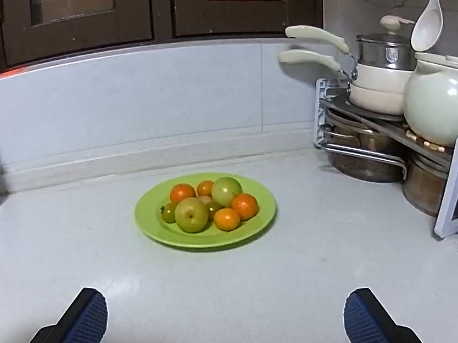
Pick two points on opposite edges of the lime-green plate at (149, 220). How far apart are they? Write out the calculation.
True size ≈ 22.1 cm
Opposite edges: (134, 210), (275, 210)
Size in pixels = 275 − 134 = 141 px
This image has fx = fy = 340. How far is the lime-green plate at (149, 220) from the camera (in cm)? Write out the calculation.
Distance from the camera = focal length × true size / size in pixels = 340 × 22.1 / 141 = 53.3 cm
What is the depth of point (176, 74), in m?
0.645
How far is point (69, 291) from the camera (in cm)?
38.6
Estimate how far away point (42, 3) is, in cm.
56.5
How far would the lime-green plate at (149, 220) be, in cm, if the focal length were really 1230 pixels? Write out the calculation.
Distance from the camera = focal length × true size / size in pixels = 1230 × 22.1 / 141 = 192.8 cm
